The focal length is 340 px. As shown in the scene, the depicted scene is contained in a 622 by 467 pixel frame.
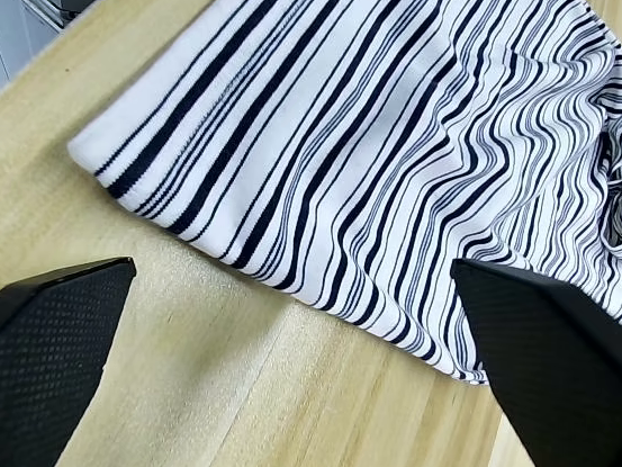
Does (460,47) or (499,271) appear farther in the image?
(460,47)

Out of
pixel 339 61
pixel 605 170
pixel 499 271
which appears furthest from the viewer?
pixel 605 170

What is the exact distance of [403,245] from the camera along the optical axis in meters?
0.149

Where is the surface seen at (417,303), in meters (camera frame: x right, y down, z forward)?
(0.047, 0.031, 0.151)

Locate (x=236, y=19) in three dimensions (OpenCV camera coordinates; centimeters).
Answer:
(-2.5, -7.2, 11.7)

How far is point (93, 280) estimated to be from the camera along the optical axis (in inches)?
2.99

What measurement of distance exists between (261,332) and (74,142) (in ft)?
0.257

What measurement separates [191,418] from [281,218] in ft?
0.230

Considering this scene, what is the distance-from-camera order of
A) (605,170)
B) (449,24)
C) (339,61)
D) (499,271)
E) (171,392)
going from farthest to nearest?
(605,170), (449,24), (339,61), (171,392), (499,271)

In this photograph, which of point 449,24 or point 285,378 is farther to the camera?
point 449,24

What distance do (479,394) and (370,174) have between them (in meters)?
0.124

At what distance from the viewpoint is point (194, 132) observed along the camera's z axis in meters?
0.104

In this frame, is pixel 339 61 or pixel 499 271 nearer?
pixel 499 271

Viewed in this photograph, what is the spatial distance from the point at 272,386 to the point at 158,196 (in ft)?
0.245

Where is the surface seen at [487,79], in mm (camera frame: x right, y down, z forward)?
(92, -80, 185)

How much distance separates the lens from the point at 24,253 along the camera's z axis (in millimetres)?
84

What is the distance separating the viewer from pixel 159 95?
100mm

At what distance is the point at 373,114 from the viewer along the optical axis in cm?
14.6

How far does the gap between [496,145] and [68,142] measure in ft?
0.606

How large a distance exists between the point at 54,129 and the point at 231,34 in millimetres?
63

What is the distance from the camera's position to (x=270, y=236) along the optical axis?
0.114 m

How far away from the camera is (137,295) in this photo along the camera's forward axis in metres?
0.097

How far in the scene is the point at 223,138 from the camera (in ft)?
0.358
